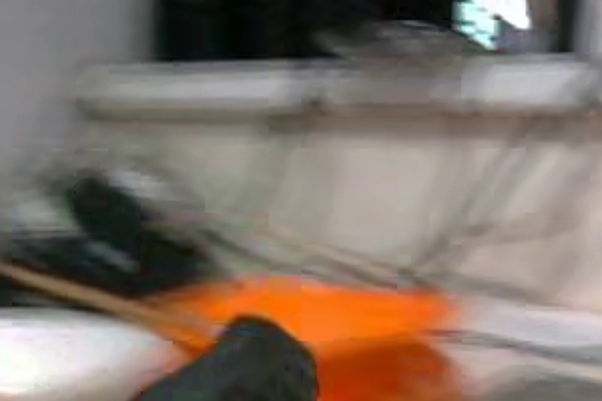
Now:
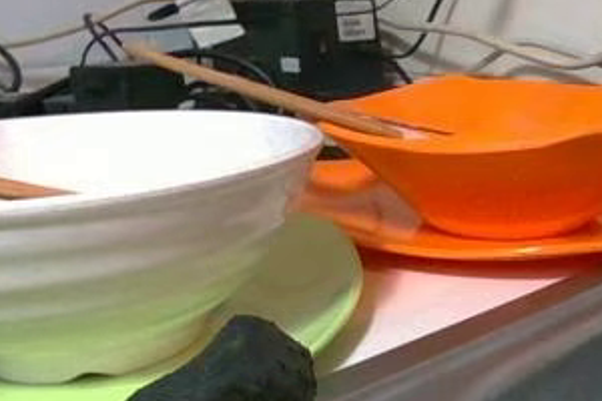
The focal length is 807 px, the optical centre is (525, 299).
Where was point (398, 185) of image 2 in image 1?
hidden
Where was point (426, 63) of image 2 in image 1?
[245, 253]
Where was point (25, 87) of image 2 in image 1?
out of view
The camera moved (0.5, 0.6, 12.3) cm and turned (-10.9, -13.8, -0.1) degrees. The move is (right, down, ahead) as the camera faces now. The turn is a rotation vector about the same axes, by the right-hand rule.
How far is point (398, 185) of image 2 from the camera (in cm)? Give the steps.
In image 1: hidden, so can't triangulate
Depth ≈ 35.5 cm
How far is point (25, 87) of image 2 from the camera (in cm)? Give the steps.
In image 1: out of view, so can't triangulate
Depth ≈ 71.0 cm
